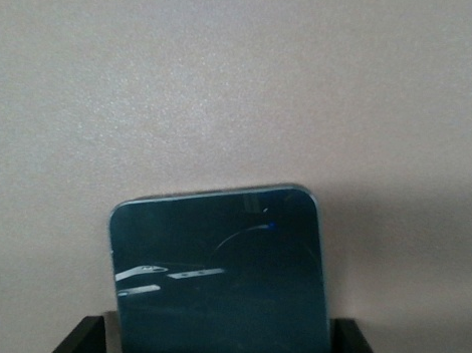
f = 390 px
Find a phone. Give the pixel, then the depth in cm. <223, 301>, 13.3 centimeters
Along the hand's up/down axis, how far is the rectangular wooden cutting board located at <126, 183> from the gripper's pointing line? The camera can't see the rectangular wooden cutting board from here.
